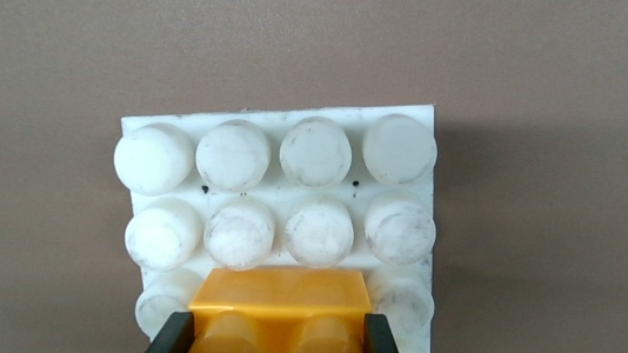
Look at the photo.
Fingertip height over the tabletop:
4.4 centimeters
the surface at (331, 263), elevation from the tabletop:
2.1 centimeters
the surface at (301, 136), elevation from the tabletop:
2.0 centimeters
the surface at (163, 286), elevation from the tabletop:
2.0 centimeters
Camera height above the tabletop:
19.1 centimeters
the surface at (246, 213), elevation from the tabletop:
1.9 centimeters
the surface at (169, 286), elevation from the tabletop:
2.0 centimeters
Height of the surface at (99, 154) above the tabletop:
0.0 centimeters
